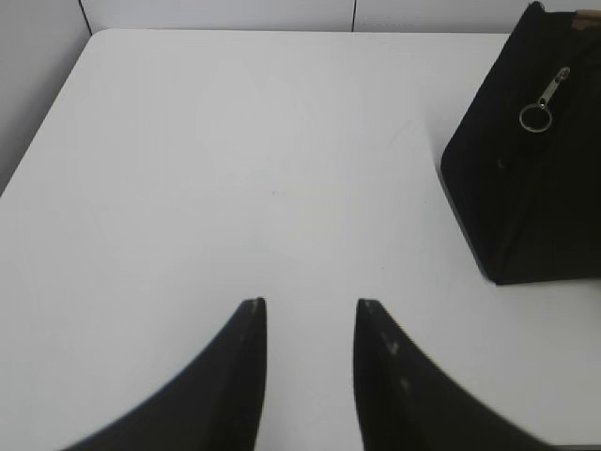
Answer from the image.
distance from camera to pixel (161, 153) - 486 mm
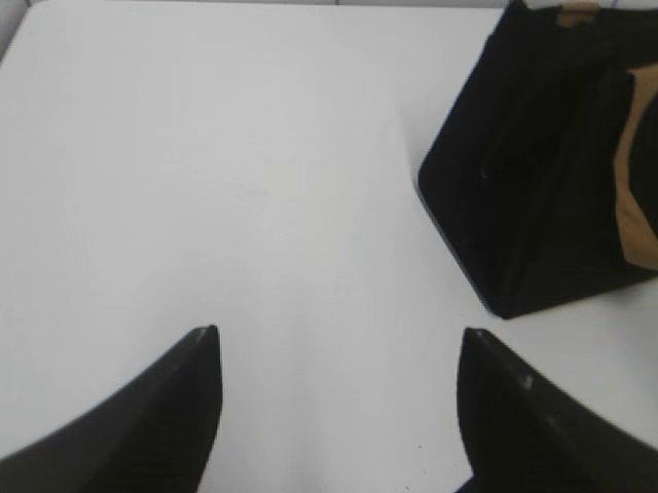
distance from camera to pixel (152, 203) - 419 mm
